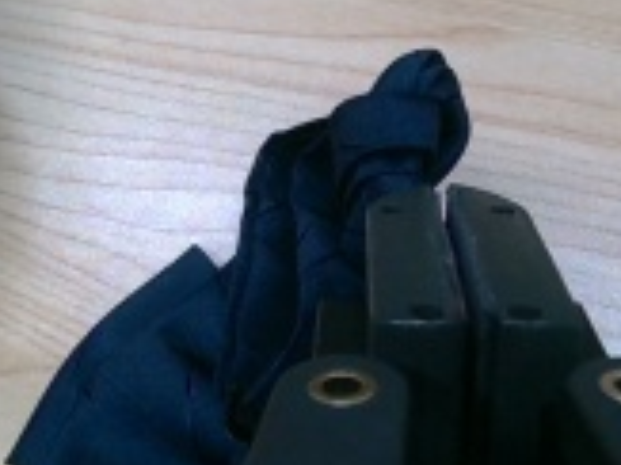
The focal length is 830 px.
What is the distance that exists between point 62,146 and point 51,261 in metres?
0.027

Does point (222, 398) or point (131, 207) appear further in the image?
point (131, 207)

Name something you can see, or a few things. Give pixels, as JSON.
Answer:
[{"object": "small dark blue cloth", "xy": [295, 253]}]

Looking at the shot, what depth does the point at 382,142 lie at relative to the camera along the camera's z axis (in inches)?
5.15

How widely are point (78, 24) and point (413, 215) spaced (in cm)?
11.7

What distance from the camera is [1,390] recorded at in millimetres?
151

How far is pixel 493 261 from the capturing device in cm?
9.1

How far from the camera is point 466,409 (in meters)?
0.084

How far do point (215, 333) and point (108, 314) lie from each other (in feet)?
0.071

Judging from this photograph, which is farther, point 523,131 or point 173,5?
point 173,5

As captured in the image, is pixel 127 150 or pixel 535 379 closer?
pixel 535 379

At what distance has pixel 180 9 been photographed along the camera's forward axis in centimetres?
18.9

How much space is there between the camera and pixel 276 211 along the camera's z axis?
14.3cm

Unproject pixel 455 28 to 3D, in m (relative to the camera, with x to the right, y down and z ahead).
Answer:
(0.031, -0.044, 0.177)

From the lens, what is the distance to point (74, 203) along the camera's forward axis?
0.551ft

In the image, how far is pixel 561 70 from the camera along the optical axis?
0.168 meters

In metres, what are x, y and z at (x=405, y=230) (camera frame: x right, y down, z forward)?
(0.012, 0.000, 0.099)

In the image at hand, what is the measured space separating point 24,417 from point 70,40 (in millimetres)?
85
